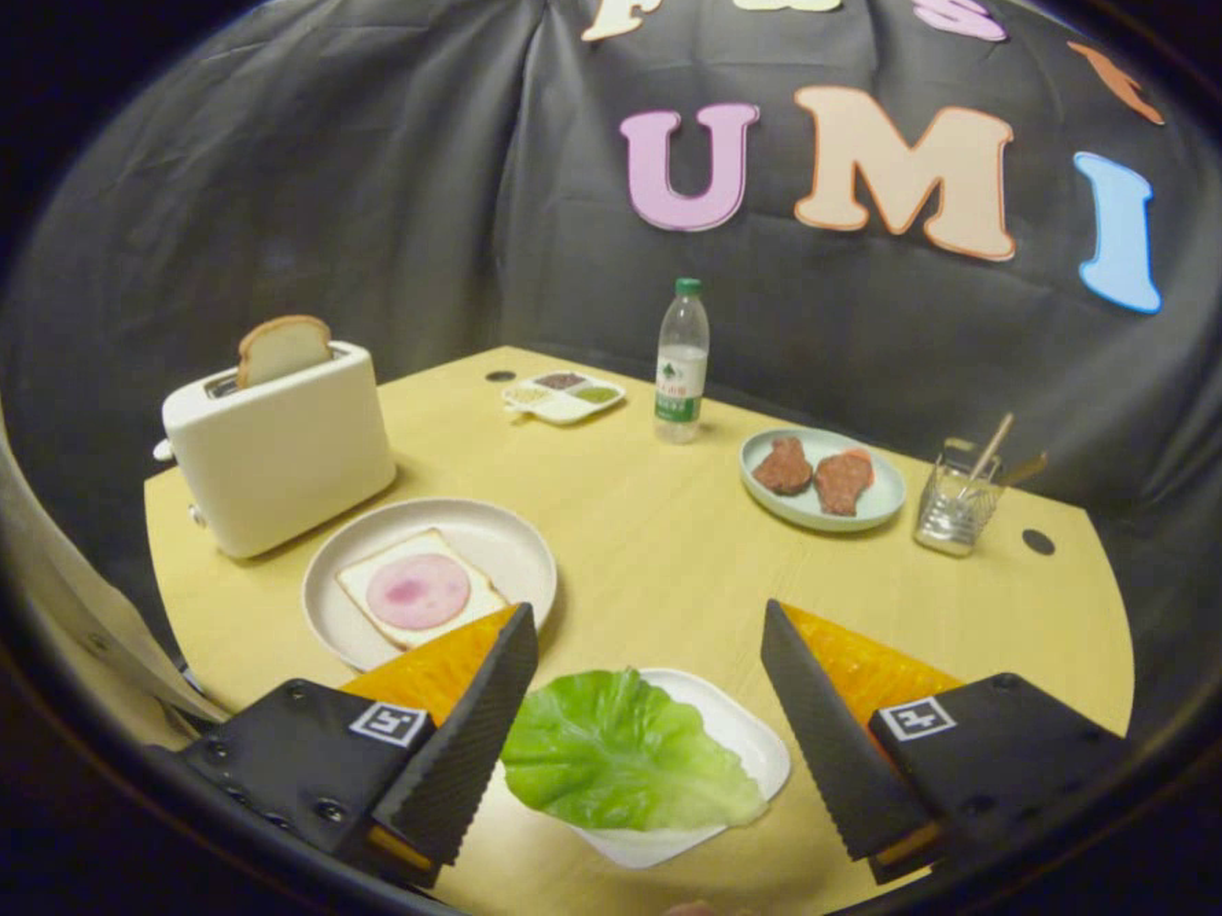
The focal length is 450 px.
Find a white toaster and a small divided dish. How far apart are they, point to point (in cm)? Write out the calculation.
White toaster: pixel (278, 456), depth: about 28.3 cm
Small divided dish: pixel (563, 397), depth: about 66.0 cm
Difference in the image plane: about 20.5 cm
Depth difference = 66.0 - 28.3 = 37.7 cm
Straight-line distance = sqrt(difference in the image plane^2 + depth difference^2) = sqrt(20.5^2 + 37.7^2) = 42.9 cm
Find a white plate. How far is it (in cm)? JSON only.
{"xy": [511, 545], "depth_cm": 36.8}
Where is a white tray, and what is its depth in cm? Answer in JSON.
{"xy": [751, 751], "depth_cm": 21.4}
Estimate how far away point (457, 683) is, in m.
0.085
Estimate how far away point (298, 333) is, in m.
0.285
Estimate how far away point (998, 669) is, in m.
0.260
